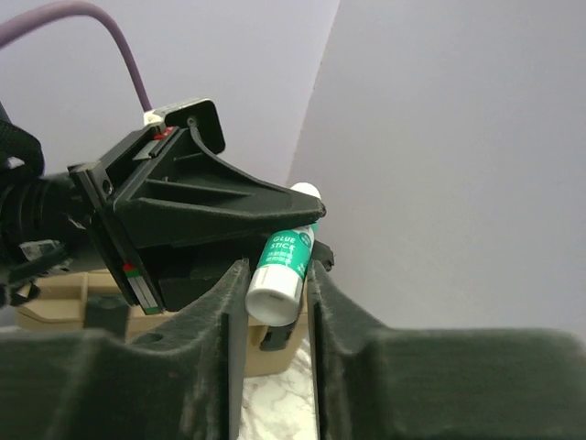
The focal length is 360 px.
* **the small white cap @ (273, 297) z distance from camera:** 4.8 inches.
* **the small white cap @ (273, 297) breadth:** 0.7 inches.
